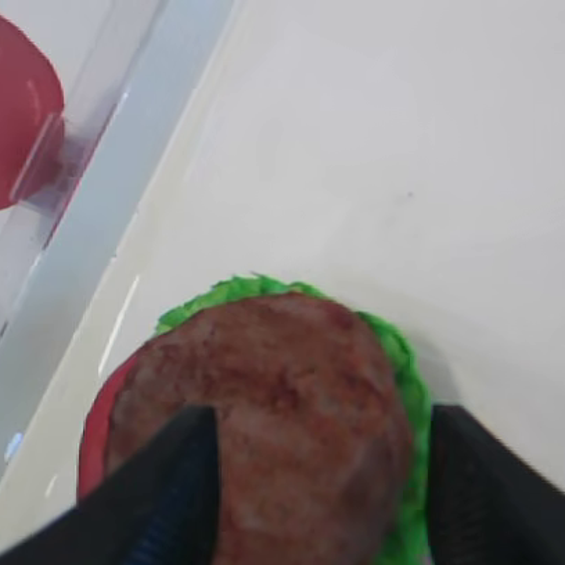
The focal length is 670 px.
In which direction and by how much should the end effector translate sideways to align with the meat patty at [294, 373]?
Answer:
Left 0.006 metres
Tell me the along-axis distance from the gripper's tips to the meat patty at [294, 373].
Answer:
Roughly 0.039 metres
